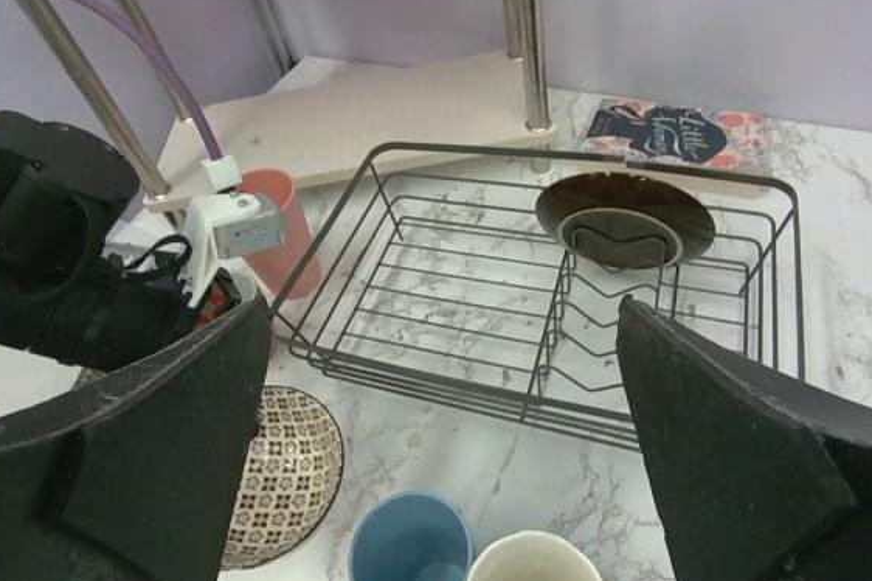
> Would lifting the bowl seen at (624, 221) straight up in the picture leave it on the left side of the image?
no
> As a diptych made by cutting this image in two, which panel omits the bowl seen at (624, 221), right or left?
left
